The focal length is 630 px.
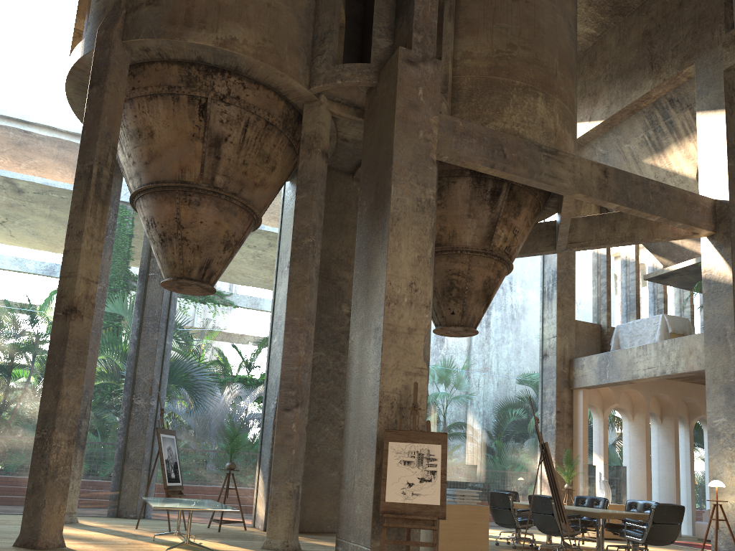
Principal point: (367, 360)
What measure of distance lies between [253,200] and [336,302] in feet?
7.94

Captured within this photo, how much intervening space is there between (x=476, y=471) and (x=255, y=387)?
63.6 feet

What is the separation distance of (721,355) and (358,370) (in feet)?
22.8

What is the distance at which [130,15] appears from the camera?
26.9ft

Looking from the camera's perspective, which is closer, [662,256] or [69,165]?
[662,256]

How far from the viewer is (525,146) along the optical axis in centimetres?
988

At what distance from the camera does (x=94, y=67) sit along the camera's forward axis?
8.07m

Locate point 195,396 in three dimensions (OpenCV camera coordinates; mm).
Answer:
(-11298, 2343, 41455)

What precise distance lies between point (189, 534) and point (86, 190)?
4.33m

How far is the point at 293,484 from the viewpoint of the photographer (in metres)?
8.25

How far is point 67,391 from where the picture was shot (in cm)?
732

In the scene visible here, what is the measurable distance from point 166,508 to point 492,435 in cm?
5232

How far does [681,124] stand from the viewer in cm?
1347

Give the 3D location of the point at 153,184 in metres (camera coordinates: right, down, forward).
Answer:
(-3.04, -2.52, 8.99)

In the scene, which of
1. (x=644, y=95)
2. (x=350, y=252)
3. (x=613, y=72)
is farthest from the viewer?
(x=613, y=72)

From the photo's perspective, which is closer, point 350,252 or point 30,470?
point 30,470

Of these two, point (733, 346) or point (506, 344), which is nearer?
point (733, 346)

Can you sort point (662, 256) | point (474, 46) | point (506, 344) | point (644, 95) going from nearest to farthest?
point (474, 46) → point (644, 95) → point (662, 256) → point (506, 344)

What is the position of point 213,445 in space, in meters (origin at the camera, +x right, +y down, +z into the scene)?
(-10.57, 5.80, 43.29)

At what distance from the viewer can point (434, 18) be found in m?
8.41

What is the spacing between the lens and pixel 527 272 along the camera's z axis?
200 feet

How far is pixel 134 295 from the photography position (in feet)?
148

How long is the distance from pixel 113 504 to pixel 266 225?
25998 mm
